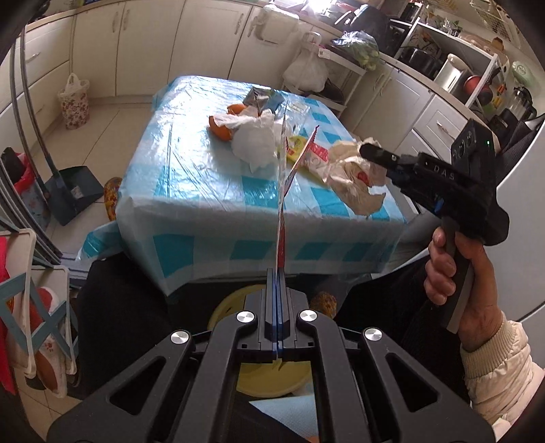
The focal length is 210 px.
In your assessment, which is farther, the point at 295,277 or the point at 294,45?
the point at 294,45

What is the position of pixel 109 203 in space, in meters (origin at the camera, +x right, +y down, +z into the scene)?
(-0.499, -0.053, 0.504)

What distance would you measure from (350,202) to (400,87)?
3.390 ft

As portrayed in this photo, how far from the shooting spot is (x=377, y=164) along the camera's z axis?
0.197 meters

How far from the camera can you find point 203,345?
0.069 m

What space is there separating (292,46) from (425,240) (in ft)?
4.647

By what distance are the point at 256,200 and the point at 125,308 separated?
8.02 inches

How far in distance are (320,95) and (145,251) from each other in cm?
115.8

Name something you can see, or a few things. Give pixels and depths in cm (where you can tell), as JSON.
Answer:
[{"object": "yellow bin", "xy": [224, 309], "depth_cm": 34.8}, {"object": "dustpan", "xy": [72, 191]}]

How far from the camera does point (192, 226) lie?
23.7cm

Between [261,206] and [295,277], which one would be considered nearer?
[261,206]

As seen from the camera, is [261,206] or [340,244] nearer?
[261,206]

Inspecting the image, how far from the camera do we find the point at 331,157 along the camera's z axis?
21.0 centimetres

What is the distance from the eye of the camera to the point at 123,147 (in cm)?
79.8

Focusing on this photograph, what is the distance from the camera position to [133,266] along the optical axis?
0.229 meters

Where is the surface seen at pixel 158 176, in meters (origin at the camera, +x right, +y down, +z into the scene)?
(-0.141, -0.056, 0.232)

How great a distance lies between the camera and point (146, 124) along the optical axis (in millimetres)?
936

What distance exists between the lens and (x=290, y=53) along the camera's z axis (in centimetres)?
92.5
